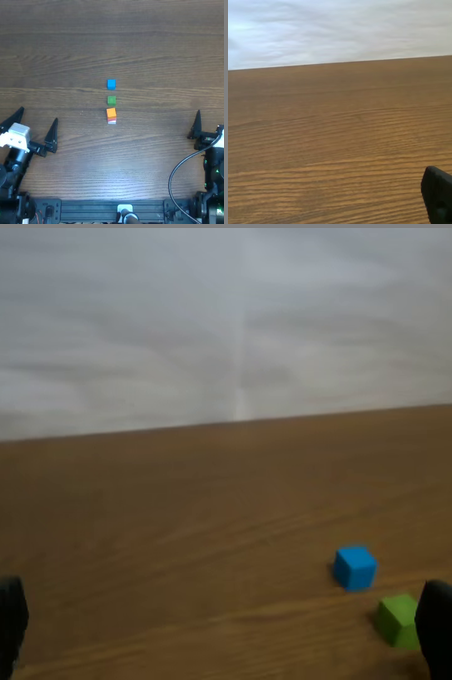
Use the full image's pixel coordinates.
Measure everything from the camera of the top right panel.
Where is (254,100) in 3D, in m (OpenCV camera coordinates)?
(-0.192, -0.026, 0.445)

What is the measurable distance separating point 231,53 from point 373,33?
0.41 metres

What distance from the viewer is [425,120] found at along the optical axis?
1.340 ft

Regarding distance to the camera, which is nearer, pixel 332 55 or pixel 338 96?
pixel 338 96

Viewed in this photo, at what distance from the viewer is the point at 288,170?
11.61 inches

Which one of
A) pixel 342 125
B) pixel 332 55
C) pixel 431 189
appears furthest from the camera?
pixel 332 55

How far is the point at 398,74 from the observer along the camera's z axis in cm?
57.3

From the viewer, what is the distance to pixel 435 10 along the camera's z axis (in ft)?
1.99

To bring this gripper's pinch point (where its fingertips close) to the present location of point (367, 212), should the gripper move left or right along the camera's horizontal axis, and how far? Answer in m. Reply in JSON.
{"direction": "right", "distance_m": 0.042}

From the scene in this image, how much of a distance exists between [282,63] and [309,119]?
0.28 meters

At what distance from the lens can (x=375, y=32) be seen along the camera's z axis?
23.80 inches

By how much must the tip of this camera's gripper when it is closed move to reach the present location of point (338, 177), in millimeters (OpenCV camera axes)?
(6, 62, 191)

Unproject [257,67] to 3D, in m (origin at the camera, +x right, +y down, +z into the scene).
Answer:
(-0.247, -0.132, 0.586)

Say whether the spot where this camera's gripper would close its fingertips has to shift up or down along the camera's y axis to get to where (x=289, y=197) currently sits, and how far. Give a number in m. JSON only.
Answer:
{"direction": "down", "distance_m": 0.080}

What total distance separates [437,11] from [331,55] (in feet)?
1.07

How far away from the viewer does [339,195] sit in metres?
0.27

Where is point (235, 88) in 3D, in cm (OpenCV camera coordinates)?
(-26.0, -5.8, 48.4)

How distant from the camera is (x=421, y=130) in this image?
15.15 inches

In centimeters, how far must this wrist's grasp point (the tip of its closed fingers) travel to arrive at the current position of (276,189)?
20.0

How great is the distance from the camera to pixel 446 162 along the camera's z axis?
0.32 m

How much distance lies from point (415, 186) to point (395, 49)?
47.9cm

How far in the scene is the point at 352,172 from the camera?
0.980ft

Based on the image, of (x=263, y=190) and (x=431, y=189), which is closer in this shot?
(x=431, y=189)

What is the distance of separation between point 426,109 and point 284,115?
0.29m

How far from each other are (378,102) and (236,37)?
0.41 metres

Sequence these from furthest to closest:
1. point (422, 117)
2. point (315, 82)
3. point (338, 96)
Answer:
1. point (315, 82)
2. point (338, 96)
3. point (422, 117)

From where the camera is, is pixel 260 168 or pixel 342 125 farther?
pixel 342 125
